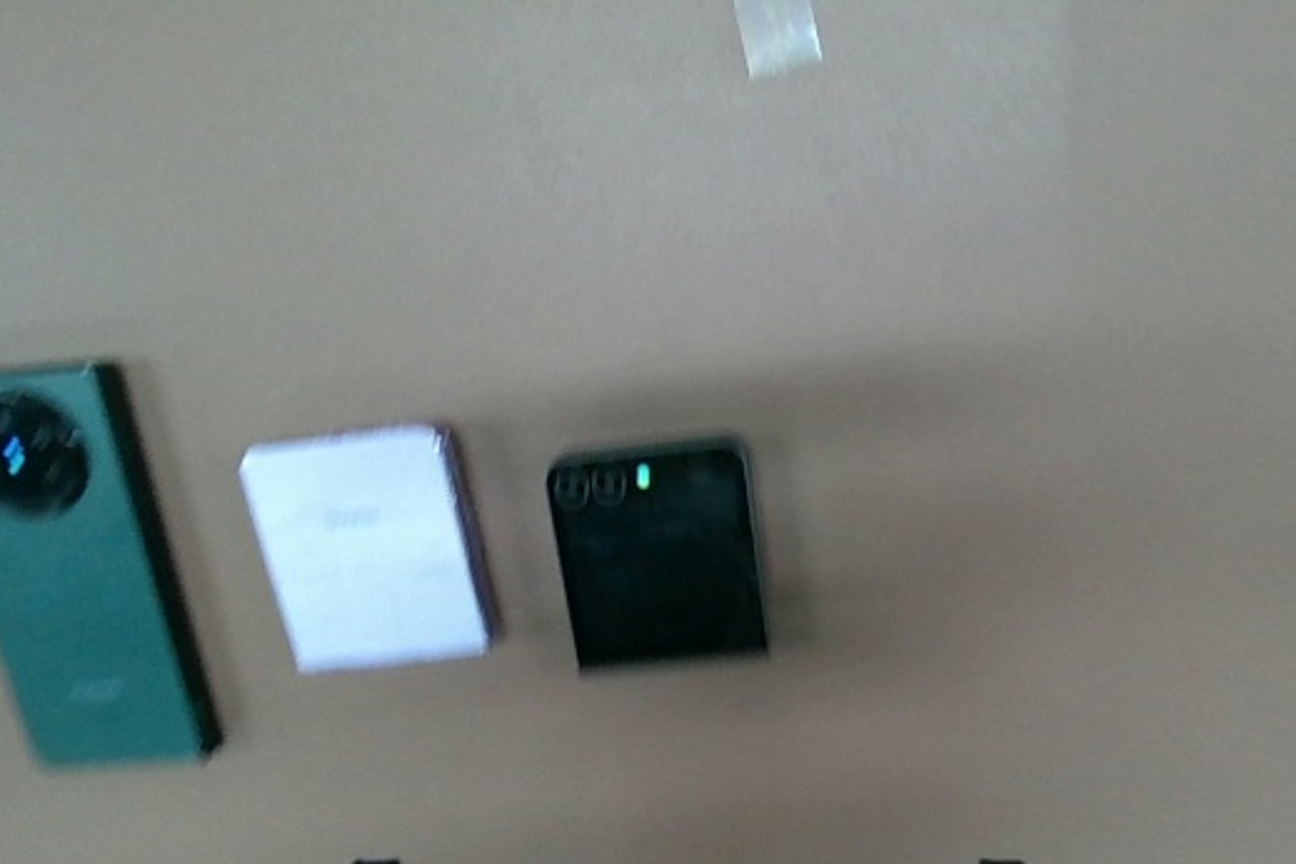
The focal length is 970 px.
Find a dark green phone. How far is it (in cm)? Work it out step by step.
Pixel: (48, 483)
Edges: (15, 370), (124, 760)
Apparent size = sqrt((124 - 15)**2 + (760 - 370)**2) = 405 px
Actual size ~ 15.3 cm
Depth = focal length * actual size / apparent size = 970 * 15.3 / 405 = 36.6 cm
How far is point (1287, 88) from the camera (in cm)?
31.0
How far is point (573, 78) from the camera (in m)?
0.31
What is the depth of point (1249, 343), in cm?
33.4
